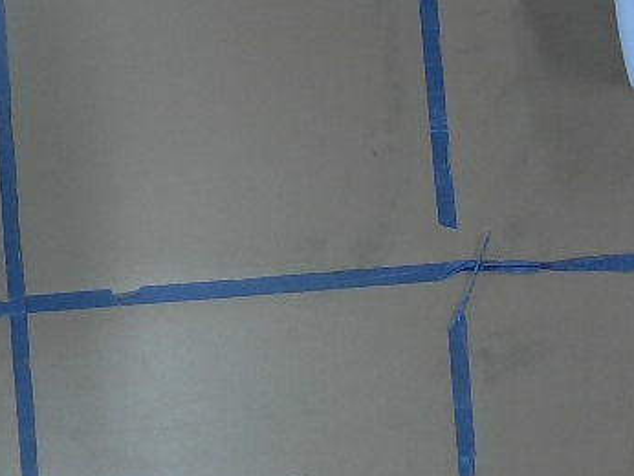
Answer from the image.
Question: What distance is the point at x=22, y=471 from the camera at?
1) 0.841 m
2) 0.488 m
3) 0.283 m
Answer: 2)

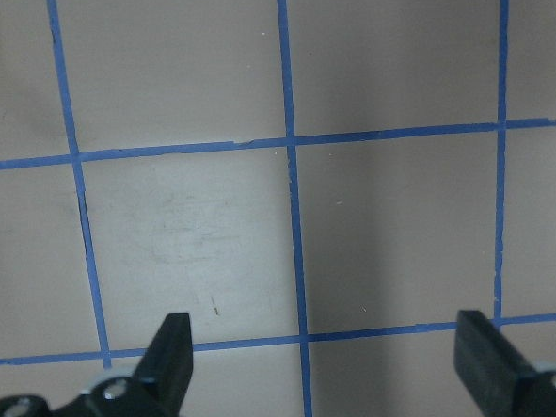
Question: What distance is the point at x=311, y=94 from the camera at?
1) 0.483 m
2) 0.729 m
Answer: 1)

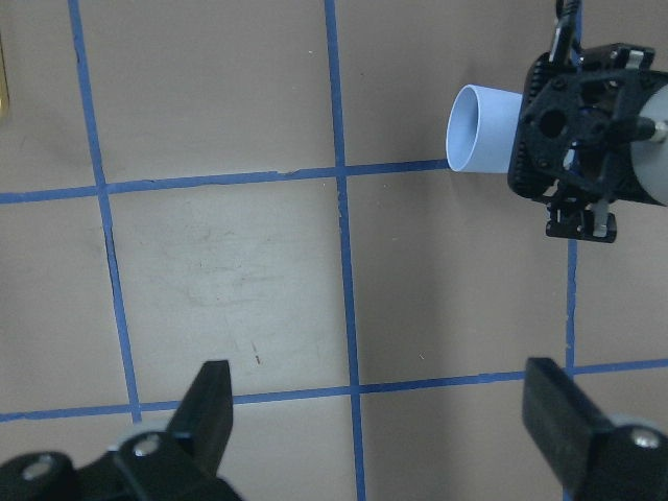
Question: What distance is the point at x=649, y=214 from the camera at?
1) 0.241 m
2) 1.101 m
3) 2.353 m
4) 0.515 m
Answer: 4)

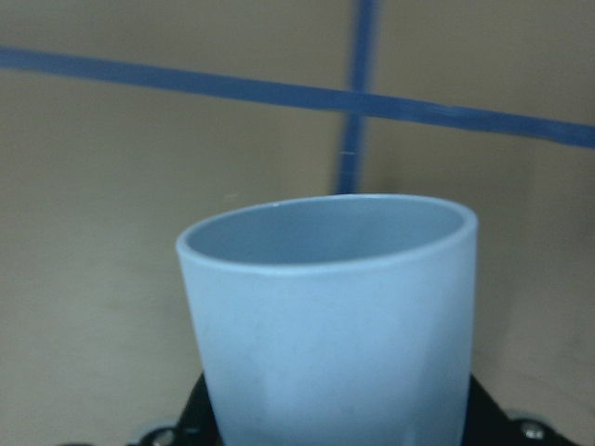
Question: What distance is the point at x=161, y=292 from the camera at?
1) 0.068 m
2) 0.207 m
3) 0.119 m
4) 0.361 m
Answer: 2)

